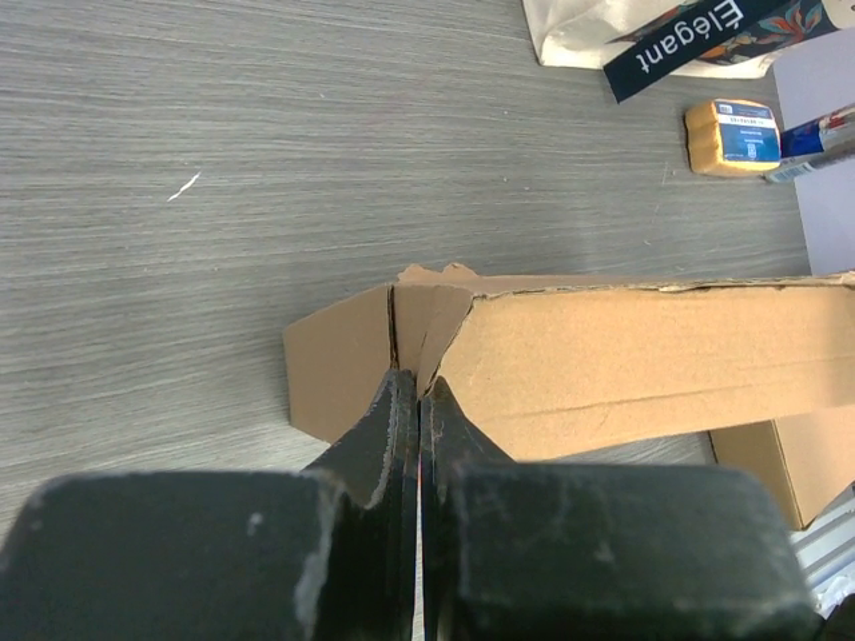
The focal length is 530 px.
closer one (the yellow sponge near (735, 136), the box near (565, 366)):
box
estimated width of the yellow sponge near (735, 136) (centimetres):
7.3
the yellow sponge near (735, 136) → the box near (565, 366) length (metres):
0.463
